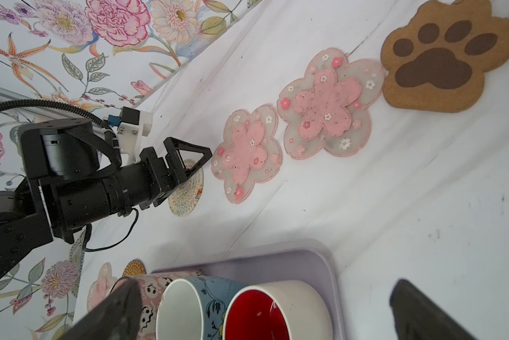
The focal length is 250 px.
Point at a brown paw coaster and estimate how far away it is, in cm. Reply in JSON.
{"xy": [453, 43], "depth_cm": 26.1}
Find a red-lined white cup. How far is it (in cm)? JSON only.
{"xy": [276, 329], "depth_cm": 29.2}
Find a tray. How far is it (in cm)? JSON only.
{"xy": [301, 264], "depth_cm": 30.0}
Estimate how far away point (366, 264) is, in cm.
26.2
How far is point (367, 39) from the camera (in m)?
0.33
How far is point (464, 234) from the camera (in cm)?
22.1
